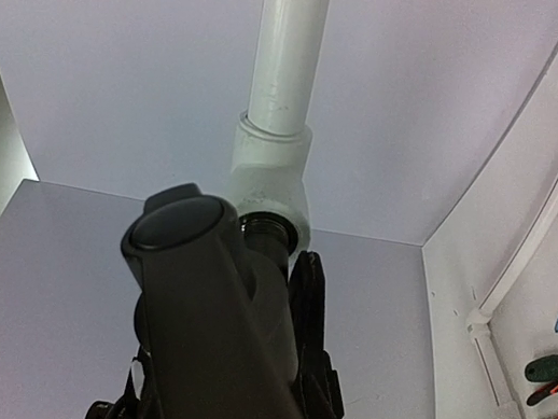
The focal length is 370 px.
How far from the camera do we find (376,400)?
23.27 inches

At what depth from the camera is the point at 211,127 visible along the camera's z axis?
61.0cm

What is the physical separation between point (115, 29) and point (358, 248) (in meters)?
0.630

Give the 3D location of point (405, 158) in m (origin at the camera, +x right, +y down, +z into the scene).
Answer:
(0.222, -0.088, 0.620)

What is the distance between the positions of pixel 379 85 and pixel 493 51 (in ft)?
0.601

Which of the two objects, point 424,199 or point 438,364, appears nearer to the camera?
point 438,364

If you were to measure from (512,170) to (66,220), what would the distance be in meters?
0.859

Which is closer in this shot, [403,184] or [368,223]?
[403,184]

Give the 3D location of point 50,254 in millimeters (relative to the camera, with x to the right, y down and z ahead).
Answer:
(-468, 95, 657)

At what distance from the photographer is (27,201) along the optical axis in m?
0.720

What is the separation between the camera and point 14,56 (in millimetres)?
507

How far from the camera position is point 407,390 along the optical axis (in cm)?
60.8

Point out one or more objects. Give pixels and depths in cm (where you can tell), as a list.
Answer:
- water faucet [189,267]
- tee fitting [269,165]: 14.5 cm

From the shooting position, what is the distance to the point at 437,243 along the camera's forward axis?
0.722 meters

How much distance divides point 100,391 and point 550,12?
2.979 ft

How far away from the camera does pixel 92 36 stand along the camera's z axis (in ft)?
1.582

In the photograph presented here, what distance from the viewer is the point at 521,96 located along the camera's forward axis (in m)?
0.486

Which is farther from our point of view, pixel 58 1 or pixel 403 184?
pixel 403 184
